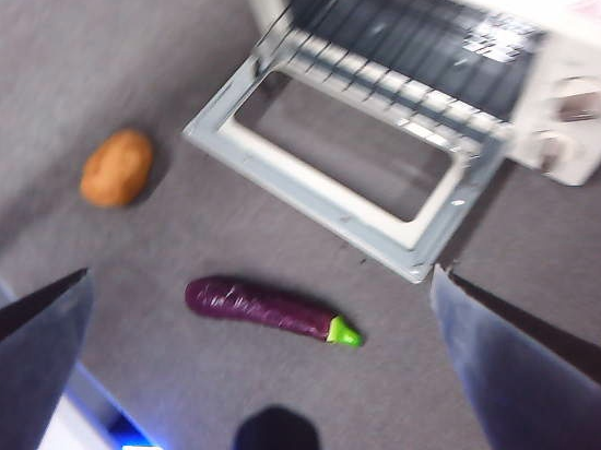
What is the real-world size of the potato at its longest? No need to be exact. Roughly 4 inches.
is the potato thinner than 4 inches across
Return a boolean. True
dist the open oven door at (295, 181) to the eggplant at (267, 308)? No need to be exact. Roughly 5 inches.
Which is closest to the camera between the eggplant and the potato? The eggplant.
